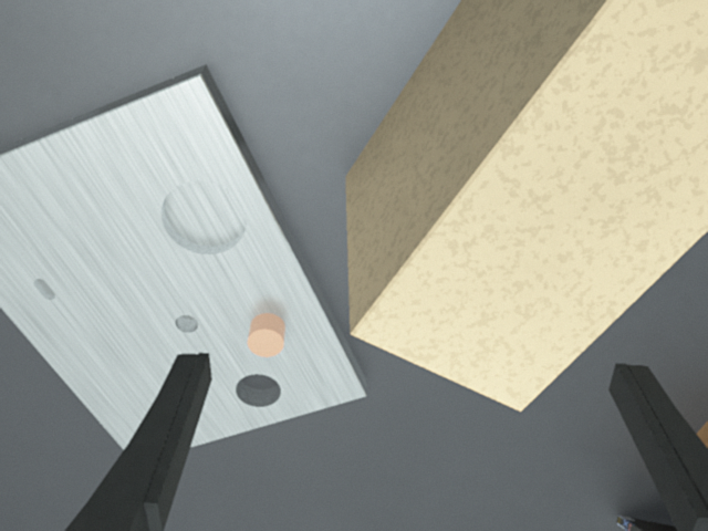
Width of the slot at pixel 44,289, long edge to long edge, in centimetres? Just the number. 0.5
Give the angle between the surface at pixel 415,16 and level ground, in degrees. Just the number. 0
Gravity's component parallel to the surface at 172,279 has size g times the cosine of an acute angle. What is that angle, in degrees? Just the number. 90
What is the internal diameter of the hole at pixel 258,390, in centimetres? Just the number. 2.1
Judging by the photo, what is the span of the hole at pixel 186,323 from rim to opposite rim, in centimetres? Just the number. 0.9
